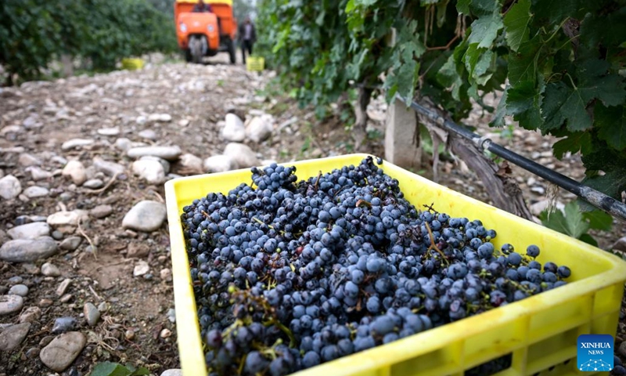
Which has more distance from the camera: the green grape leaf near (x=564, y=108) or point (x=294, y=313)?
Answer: The green grape leaf near (x=564, y=108).
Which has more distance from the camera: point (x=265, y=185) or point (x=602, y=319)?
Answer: Point (x=265, y=185).
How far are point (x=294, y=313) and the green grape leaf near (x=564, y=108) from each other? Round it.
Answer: Approx. 63 centimetres.
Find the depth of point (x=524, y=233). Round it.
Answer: Approx. 95 centimetres.
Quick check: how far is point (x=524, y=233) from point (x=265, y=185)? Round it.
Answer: Approx. 54 centimetres.
